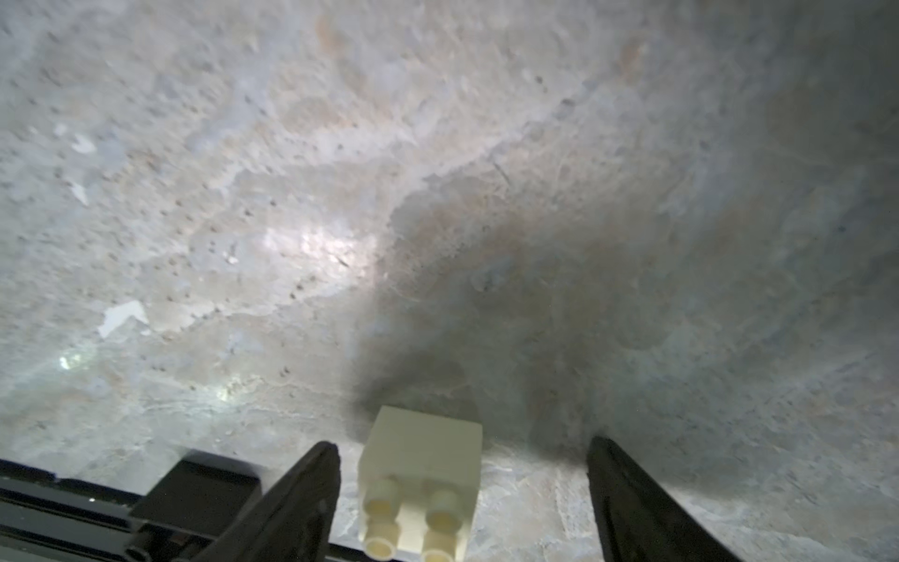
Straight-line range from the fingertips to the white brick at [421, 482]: 1.8 cm.
